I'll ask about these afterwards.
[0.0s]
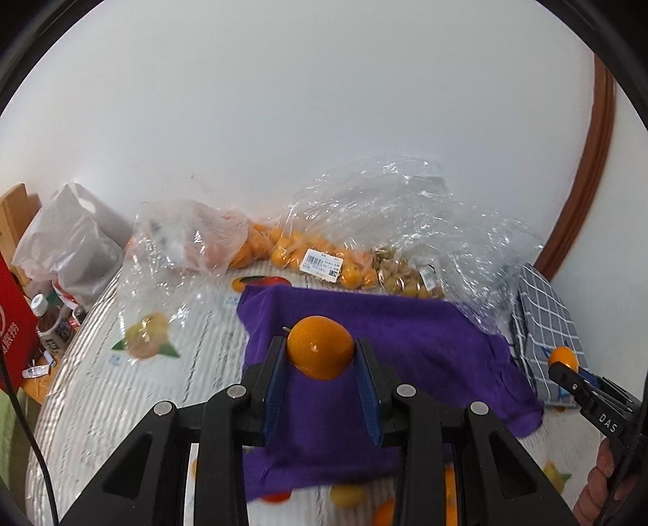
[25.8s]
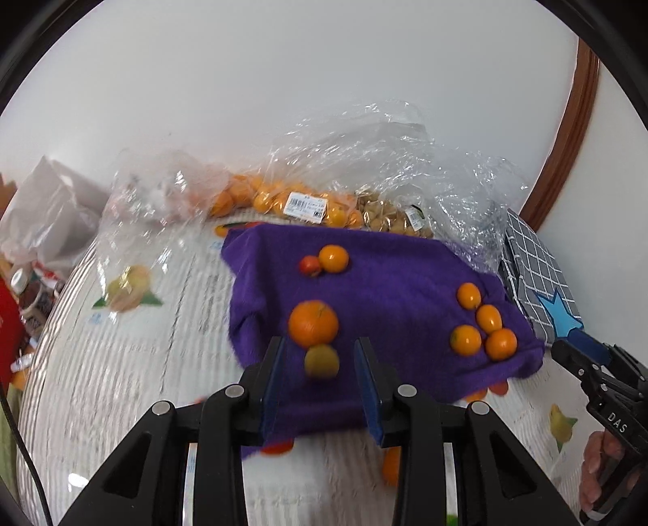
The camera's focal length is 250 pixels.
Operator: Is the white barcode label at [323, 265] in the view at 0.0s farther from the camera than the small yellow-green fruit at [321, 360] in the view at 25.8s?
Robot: yes
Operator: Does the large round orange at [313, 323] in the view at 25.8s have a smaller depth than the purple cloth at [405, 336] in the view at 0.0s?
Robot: yes
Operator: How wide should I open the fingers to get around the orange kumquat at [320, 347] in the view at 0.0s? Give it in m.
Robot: 0.031
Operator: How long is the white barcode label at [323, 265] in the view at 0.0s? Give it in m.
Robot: 0.060
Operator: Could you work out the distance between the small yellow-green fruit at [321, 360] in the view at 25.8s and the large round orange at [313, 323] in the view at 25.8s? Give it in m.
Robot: 0.031
